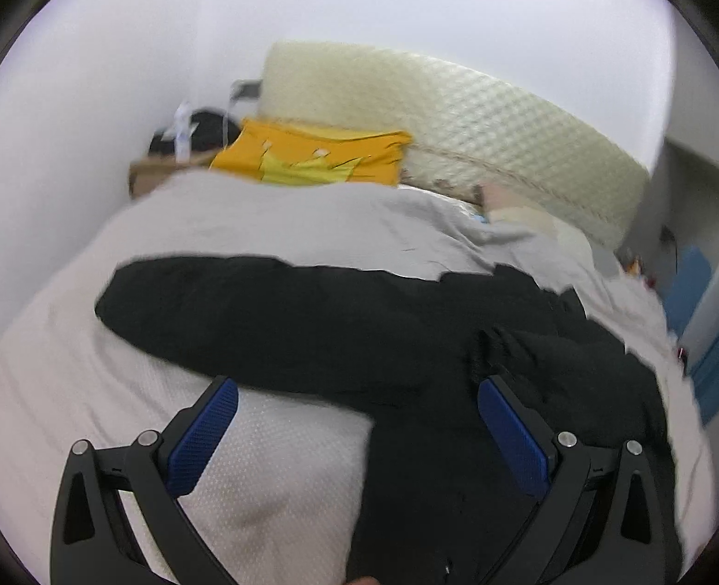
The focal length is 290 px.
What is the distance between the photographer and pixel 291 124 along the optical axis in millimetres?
906

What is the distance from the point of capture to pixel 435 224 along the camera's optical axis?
0.552 meters

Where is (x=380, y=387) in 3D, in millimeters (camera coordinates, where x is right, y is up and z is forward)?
(21, -95, 272)

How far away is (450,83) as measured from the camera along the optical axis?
29.80 inches

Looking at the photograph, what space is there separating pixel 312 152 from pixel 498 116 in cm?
67.1

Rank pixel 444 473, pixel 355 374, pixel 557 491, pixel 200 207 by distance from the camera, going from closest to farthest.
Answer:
pixel 557 491 → pixel 444 473 → pixel 355 374 → pixel 200 207

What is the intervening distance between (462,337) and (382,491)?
8.47 inches

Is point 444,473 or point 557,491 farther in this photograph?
point 444,473

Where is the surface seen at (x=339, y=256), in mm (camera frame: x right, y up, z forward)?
(-32, 58, 457)

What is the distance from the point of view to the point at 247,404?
0.893 ft

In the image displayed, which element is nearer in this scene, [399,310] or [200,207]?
[399,310]

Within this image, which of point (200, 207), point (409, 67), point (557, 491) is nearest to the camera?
point (557, 491)

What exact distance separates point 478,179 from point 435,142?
0.679ft

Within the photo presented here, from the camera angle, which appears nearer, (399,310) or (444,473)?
(444,473)

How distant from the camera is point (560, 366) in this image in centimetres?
27.4

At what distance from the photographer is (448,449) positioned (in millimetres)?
229

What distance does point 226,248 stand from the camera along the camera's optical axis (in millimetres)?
457

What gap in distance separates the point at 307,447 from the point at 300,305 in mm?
153

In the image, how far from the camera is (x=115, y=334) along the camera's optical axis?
28.5 cm

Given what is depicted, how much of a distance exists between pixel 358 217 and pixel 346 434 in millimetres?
382

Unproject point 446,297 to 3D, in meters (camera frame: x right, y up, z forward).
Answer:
(0.125, -0.006, 0.395)

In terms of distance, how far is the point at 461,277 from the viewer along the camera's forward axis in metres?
0.424

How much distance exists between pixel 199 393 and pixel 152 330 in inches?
3.90
